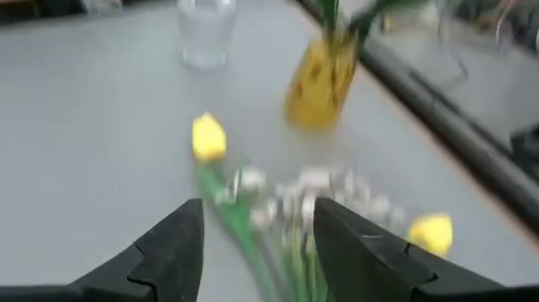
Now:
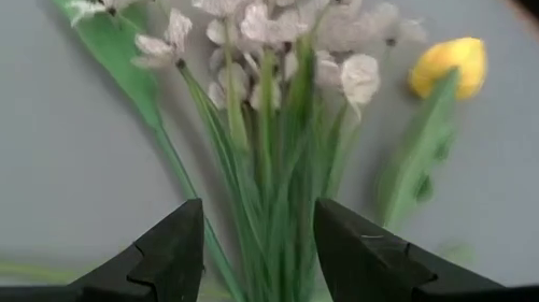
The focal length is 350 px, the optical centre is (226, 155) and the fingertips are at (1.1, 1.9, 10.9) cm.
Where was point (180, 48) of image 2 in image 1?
[270, 220]
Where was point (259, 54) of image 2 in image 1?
[311, 218]
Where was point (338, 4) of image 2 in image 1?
[357, 197]
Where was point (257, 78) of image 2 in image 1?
[309, 233]
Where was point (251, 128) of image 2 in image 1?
[305, 266]
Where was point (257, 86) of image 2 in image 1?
[309, 237]
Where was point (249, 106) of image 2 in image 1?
[304, 253]
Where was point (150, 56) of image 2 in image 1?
[255, 225]
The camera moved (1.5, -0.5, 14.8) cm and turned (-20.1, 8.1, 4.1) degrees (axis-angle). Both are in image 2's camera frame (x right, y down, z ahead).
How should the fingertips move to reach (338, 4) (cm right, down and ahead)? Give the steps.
Same point in image 1: (357, 197)
Lens distortion: small
Without the rotation = (357, 197) rotated by (20.1, -8.1, -4.1) degrees = (303, 66)
Shift in y = 66 − 4 = 62 px
Pixels from centre = 66 − 155 = -89 px
Depth = (focal length × move down − pixels from centre × move ahead) / shift = (350 × (-0.5) − (-89) × 14.8) / 62 = (-175 − (-1317.2)) / 62 = 1142.2 / 62 = 18.4 cm
Right of the camera = (x − centre x) × depth / focal length = (338 − 226) × 18.4 / 350 = 5.9 cm
Down from the camera = (y − centre y) × depth / focal length = (4 − 155) × 18.4 / 350 = -7.9 cm
From the fingertips = (right, down, depth) − fingertips = (5.9, -7.9, 18.4) − (1.1, 1.9, 10.9) = (4.8, -9.8, 7.5) cm
Between the fingers? no
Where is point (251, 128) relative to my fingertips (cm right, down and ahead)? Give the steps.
Same point in image 1: (305, 266)
Lens distortion: small
Without the rotation = (305, 266) rotated by (20.1, -8.1, -4.1) degrees = (255, 135)
Shift in y = 135 − 128 = 7 px, too small to triangulate
Depth ≈ 17.4 cm
Right of the camera = (x − centre x) × depth / focal length = (251 − 226) × 17.4 / 350 = 1.2 cm
Down from the camera = (y − centre y) × depth / focal length = (128 − 155) × 17.4 / 350 = -1.3 cm
From the fingertips = (right, down, depth) − fingertips = (1.2, -1.3, 17.4) − (1.1, 1.9, 10.9) = (0.1, -3.2, 6.5) cm
Between the fingers? no
